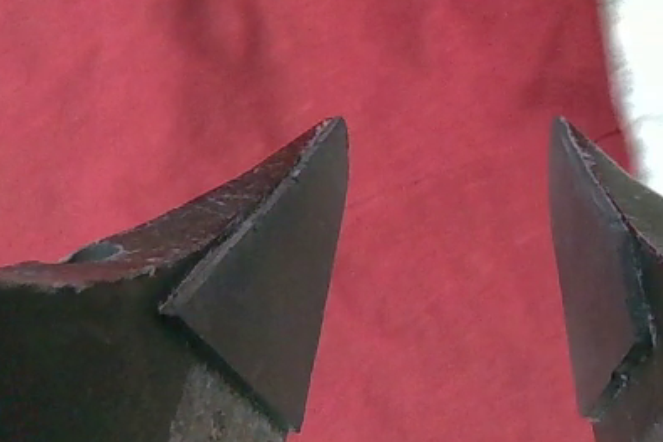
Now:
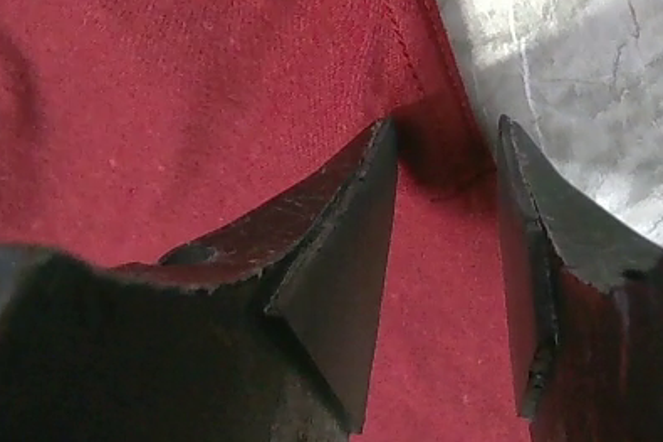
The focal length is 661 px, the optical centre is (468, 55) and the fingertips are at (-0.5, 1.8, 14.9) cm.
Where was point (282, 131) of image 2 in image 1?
[457, 93]
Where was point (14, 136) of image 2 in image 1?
[232, 79]
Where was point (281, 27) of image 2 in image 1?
[473, 8]
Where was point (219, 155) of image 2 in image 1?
[399, 108]
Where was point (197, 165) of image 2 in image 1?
[379, 116]
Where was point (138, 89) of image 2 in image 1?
[348, 47]
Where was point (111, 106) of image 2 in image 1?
[322, 59]
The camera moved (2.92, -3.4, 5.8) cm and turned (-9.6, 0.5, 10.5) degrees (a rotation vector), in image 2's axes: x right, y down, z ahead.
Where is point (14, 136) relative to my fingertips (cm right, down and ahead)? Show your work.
Same point in image 1: (232, 79)
Lens distortion: small
Corrected for the turn = (232, 79) rotated by (9.6, -0.5, -10.5) degrees = (223, 12)
Shift in x = 223 - 14 = 209 px
Pixels from centre = 223 - 468 = -245 px
Depth = (focal length · move right - pixels from centre · move ahead) / shift = (661 · 2.92 - (-245) · 5.8) / 209 = (1930.12 - (-1421)) / 209 = 3351.12 / 209 = 16.0 cm
Right of the camera = (x - centre x) · depth / focal length = (14 - 468) · 16.0 / 661 = -11.0 cm
Down from the camera = (y - centre y) · depth / focal length = (136 - 55) · 16.0 / 661 = 2.0 cm
From the fingertips = (right, down, depth) - fingertips = (-11.0, 2.0, 16.0) - (-0.5, 1.8, 14.9) = (-10.5, 0.2, 1.1) cm
Would closing now pinch that exact spot? no
